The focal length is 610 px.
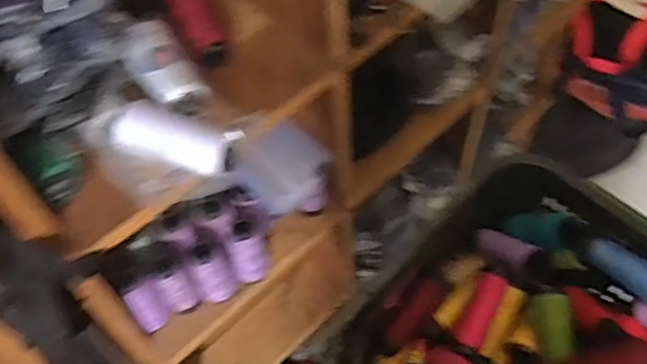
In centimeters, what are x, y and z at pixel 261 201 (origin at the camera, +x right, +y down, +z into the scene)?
(-7.9, 2.5, 78.3)

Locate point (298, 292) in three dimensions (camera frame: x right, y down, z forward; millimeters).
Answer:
(-45, 201, 1123)

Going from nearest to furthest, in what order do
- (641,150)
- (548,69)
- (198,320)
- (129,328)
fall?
(129,328)
(198,320)
(548,69)
(641,150)

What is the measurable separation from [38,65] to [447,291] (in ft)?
1.781

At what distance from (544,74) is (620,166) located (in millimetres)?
575

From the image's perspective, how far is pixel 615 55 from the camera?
1.227 metres

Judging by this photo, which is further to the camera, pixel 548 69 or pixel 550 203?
pixel 548 69

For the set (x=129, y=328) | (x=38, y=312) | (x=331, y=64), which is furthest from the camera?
(x=129, y=328)

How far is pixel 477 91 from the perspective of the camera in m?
1.002

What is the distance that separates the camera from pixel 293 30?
64.7cm

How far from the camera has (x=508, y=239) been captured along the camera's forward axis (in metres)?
0.783

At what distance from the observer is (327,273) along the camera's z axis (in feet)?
3.652

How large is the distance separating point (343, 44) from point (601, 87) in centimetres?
86.8

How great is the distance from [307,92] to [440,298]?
31.9 cm

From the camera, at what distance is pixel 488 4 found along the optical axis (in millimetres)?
846

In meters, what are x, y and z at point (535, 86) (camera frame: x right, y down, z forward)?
(0.488, -0.219, 1.402)

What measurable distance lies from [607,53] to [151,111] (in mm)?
1028

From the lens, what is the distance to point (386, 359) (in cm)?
77.7

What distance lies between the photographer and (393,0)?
695 millimetres

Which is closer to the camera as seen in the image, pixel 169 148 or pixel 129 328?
pixel 169 148

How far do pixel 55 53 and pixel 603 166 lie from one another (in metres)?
1.650

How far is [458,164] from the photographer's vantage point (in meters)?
1.194

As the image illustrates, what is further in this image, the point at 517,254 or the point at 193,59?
the point at 517,254
